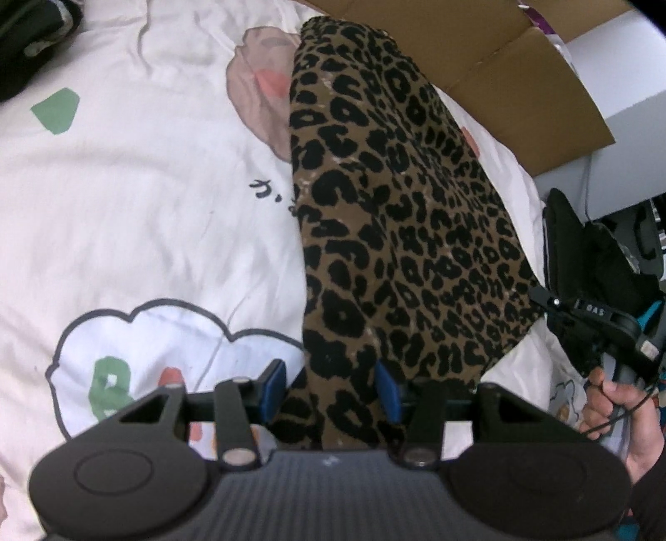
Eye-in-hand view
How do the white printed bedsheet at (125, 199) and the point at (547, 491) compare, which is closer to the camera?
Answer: the point at (547, 491)
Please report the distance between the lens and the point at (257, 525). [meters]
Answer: 0.038 m
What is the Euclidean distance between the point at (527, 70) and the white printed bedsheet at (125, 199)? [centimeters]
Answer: 51.0 cm
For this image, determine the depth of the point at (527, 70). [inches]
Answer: 11.7 in
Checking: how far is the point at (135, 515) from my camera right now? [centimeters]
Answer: 3.3 cm
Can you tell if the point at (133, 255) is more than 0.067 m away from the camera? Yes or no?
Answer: yes
